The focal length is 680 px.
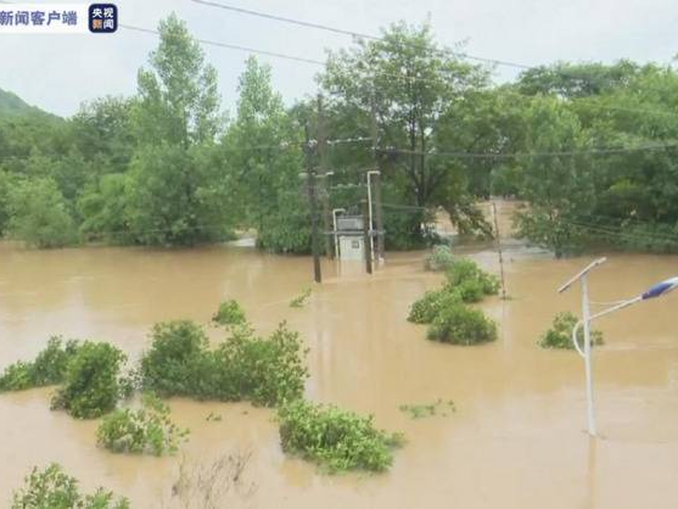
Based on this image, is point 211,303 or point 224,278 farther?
point 224,278

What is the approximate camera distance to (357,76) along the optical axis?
30330mm

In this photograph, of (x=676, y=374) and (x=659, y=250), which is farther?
(x=659, y=250)

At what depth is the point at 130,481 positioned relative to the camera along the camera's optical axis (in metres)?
7.61

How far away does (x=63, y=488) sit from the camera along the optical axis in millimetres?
6419

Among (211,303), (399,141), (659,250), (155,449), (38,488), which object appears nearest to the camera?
(38,488)

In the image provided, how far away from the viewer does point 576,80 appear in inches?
1797

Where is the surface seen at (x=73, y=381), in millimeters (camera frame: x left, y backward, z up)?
(3916, -10005, -1877)

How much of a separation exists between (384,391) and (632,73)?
41.2m

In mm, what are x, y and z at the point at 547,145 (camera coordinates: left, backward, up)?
(-7365, -24036, 3856)

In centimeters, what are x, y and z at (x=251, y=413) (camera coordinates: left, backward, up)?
(125, -970, -227)

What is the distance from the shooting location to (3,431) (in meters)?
9.45

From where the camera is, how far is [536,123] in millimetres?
25113

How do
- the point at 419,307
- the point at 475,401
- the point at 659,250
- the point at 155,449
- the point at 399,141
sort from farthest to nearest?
the point at 399,141 → the point at 659,250 → the point at 419,307 → the point at 475,401 → the point at 155,449

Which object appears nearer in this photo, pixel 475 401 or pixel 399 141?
pixel 475 401

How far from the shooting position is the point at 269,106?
3443 cm

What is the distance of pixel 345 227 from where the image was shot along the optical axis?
88.2 feet

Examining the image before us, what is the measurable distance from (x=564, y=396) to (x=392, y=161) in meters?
22.4

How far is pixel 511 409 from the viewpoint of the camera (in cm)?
969

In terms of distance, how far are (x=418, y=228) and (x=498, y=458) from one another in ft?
79.5

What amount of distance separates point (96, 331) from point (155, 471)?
31.4ft

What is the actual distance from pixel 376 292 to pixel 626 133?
12.8m

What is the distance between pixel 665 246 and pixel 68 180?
39106mm
